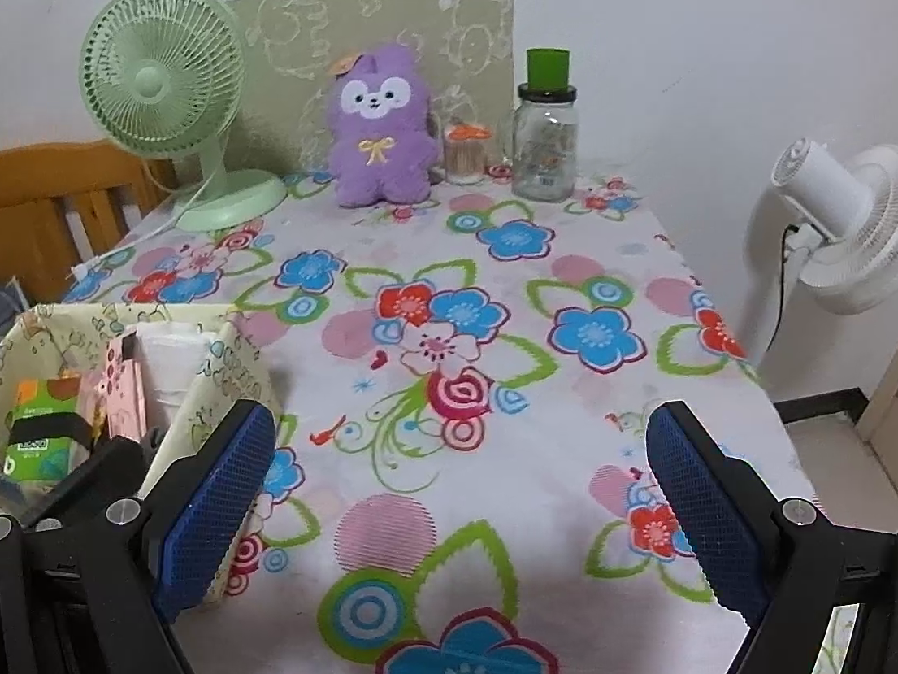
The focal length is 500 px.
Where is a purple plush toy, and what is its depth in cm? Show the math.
Location: (383, 150)
Edge pixels: (330, 127), (427, 122)
Span in pixels = √((427 − 330)² + (127 − 122)²) = 97 px
Real span ≈ 12.7 cm
Depth = focal length × real span / span in pixels = 500 × 12.7 / 97 = 65.5 cm
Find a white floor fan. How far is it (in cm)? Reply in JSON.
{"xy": [862, 235], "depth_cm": 55.5}
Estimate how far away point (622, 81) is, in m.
0.68
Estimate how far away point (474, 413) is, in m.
0.33
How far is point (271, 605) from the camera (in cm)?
21.2
